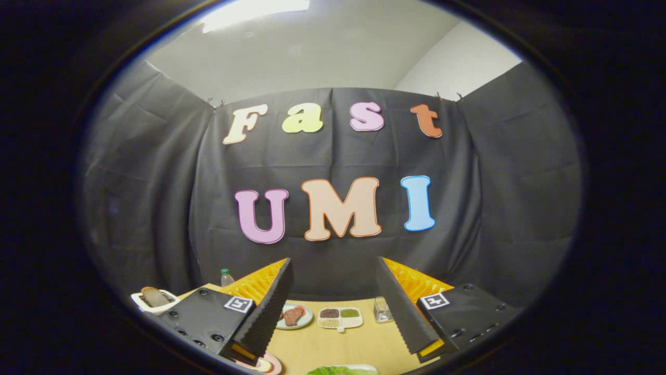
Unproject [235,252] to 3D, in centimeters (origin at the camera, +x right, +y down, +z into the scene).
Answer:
(-50.5, 33.0, 69.0)

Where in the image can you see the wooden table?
(333, 346)

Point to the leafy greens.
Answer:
(338, 371)

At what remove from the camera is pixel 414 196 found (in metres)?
0.702

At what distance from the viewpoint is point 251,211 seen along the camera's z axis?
0.713m

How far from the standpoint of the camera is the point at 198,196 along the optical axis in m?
0.710

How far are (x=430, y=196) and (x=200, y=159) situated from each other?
1258 millimetres

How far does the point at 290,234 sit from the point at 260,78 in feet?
6.552

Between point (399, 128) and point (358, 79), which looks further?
point (358, 79)

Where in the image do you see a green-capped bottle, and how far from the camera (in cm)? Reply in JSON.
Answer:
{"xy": [226, 277], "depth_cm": 46.7}

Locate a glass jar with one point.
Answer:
(382,310)

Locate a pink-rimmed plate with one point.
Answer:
(268, 364)

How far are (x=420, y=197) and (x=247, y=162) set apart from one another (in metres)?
0.840

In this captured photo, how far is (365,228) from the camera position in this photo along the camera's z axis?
27.19 inches

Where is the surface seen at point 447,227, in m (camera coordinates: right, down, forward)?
(0.514, 0.177, 0.661)

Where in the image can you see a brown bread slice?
[152, 295]

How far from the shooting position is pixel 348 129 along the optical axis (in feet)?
2.495

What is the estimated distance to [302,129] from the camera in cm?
76.9

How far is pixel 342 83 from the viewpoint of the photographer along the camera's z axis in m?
1.681

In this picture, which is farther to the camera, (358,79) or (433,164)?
(358,79)

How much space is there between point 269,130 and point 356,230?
699 millimetres

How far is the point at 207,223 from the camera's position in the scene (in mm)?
699
